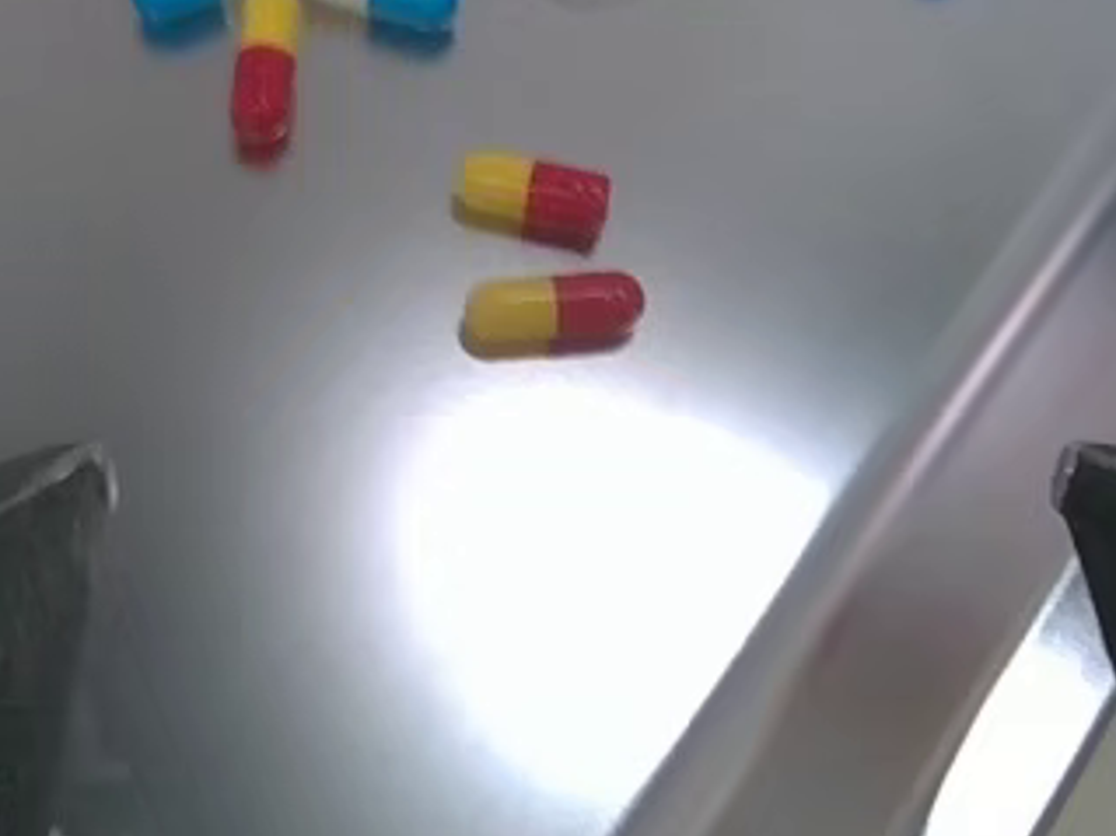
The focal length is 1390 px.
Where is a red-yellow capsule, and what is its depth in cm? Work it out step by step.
Position in the image: (571, 309)
Endpoints: (462, 323), (643, 306)
Size in pixels = sqrt((643 - 462)^2 + (323 - 306)^2) = 182 px
Actual size ≈ 2.1 cm
Depth = focal length * actual size / size in pixels = 1390 * 2.1 / 182 = 16.0 cm
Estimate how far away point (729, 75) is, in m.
0.177
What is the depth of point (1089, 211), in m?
0.169
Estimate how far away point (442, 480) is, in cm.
15.1
